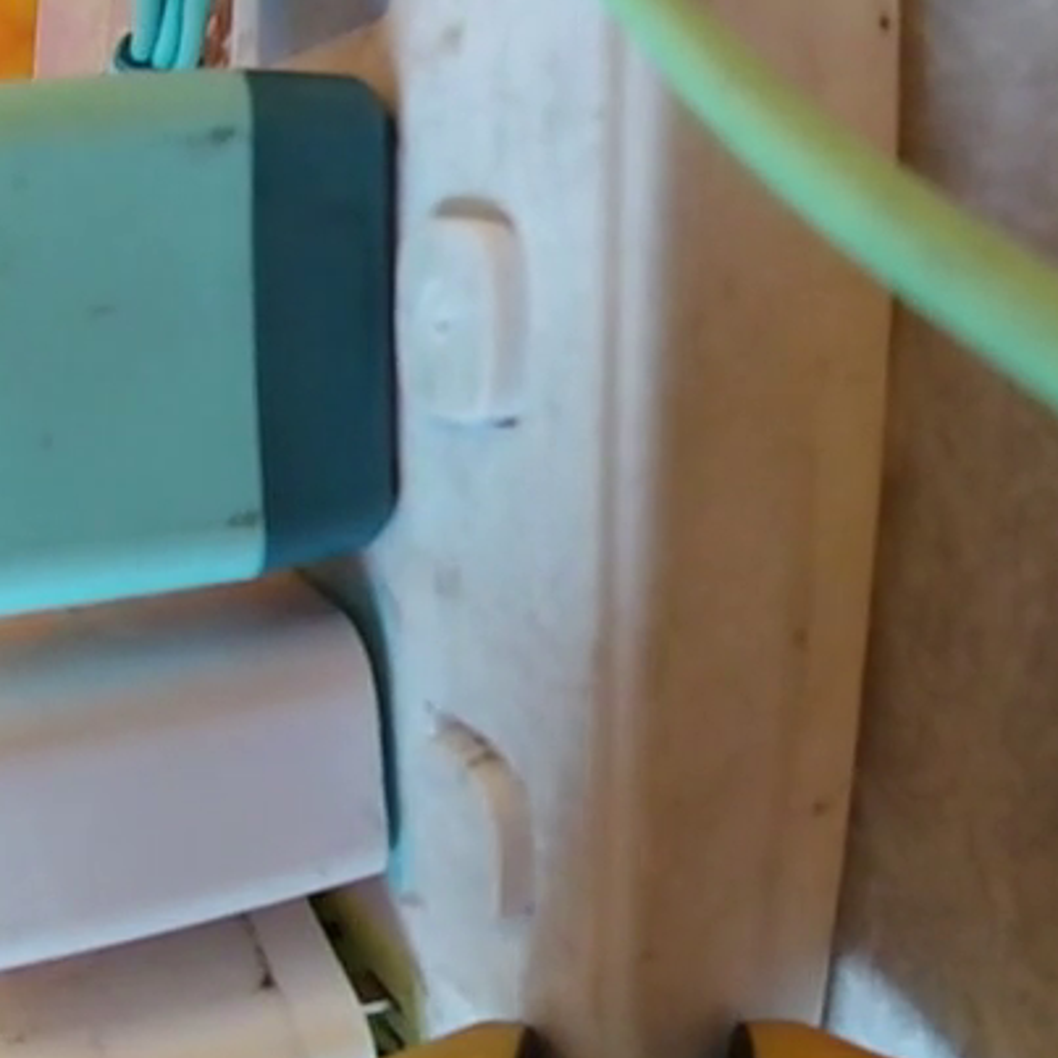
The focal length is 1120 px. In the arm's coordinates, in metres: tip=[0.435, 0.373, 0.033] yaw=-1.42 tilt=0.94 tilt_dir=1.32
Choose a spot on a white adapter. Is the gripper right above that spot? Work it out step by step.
White adapter: pixel (103, 796)
Going straight down, the gripper lands at: (660, 1026)
Offset right in the image ≈ -0.027 m
Offset up in the image ≈ 0.023 m
Image right, in the arm's axes = (cos(yaw), sin(yaw)) = (cos(-1.42), sin(-1.42)) = (0.150, -0.989)
Image up, in the arm's axes = (-sin(yaw), cos(yaw)) = (0.989, 0.150)
Move = offset right × image right + offset up × image up = -0.027 × (0.150, -0.989) + 0.023 × (0.989, 0.150) = (0.019, 0.030) m
New position = tip + move = (0.435, 0.373) + (0.019, 0.030) = (0.454, 0.403) m
Length of the move = √(0.019² + 0.030²) = 0.036 m
Lined up (within 0.02 m)? 0.036 ≥ 0.02, so no
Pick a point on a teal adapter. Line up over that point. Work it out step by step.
Teal adapter: pixel (116, 337)
Going straight down, the gripper lands at: (660, 1026)
Offset right in the image ≈ -0.020 m
Offset up in the image ≈ 0.062 m
Image right, in the arm's axes = (cos(yaw), sin(yaw)) = (cos(-1.42), sin(-1.42)) = (0.150, -0.989)
Image up, in the arm's axes = (-sin(yaw), cos(yaw)) = (0.989, 0.150)
Move = offset right × image right + offset up × image up = -0.020 × (0.150, -0.989) + 0.062 × (0.989, 0.150) = (0.058, 0.029) m
New position = tip + move = (0.435, 0.373) + (0.058, 0.029) = (0.493, 0.402) m
Length of the move = √(0.058² + 0.029²) = 0.065 m
Lined up before moving (within 0.02 m)? 0.065 ≥ 0.02, so no
